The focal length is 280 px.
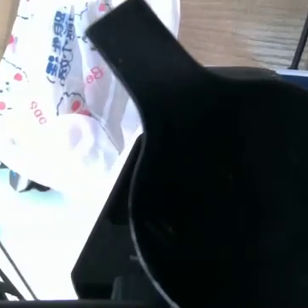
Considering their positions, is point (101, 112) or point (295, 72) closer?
point (295, 72)

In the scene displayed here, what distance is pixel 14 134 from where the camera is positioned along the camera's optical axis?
1.196 ft

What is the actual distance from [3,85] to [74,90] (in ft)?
0.286

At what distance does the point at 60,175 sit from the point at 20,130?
0.108 m

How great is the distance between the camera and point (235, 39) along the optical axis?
0.813 ft

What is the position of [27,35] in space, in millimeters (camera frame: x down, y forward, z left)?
(-162, 393, 171)

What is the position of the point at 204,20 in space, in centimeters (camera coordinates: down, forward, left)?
(-13.4, 27.4, -5.1)

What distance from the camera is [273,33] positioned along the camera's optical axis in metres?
0.223

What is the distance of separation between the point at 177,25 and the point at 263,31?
9.3cm

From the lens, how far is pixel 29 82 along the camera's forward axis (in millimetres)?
394

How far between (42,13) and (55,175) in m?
0.225

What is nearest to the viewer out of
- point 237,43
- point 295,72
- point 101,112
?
point 295,72

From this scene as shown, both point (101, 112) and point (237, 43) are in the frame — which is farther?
point (101, 112)

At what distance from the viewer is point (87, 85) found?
14.50 inches

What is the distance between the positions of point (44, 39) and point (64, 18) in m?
0.041

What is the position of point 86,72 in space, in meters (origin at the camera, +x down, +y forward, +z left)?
(-0.106, 0.369, 0.086)

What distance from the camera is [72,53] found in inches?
16.13

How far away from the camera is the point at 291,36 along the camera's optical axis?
0.212 m

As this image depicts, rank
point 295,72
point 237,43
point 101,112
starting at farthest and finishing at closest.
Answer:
point 101,112 > point 237,43 > point 295,72

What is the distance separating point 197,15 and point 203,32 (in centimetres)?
2.3

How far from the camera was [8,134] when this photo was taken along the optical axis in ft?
1.203

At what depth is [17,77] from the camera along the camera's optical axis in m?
0.383
